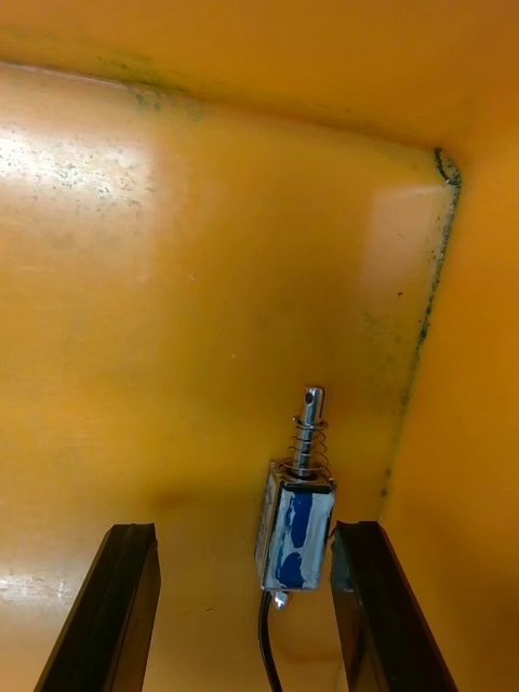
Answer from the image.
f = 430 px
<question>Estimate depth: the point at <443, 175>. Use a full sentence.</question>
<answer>Relative to the camera, the point at <443, 175> sits at a depth of 10.7 cm.</answer>
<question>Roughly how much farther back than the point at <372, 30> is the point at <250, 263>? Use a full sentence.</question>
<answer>Depth-wise, the point at <250, 263> exceeds the point at <372, 30> by 4.3 cm.</answer>
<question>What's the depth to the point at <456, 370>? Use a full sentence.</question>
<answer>The camera sees the point at <456, 370> at a depth of 10.4 cm.</answer>
